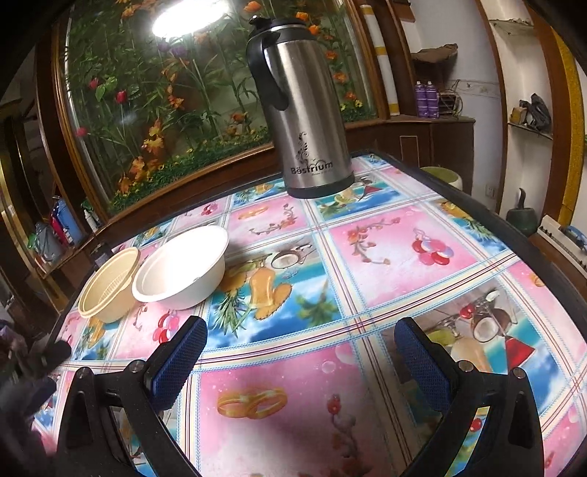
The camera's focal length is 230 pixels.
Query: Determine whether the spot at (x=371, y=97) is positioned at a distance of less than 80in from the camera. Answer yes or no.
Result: Yes.
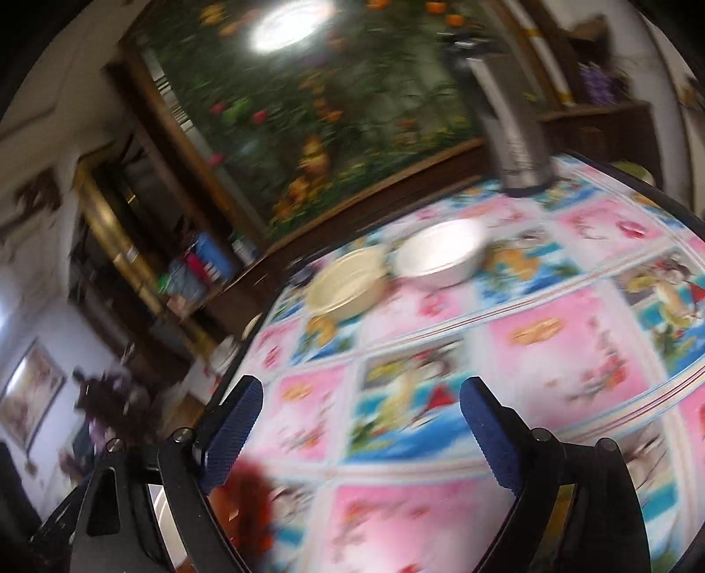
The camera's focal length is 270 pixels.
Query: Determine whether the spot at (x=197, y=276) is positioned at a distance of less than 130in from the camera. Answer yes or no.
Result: Yes.
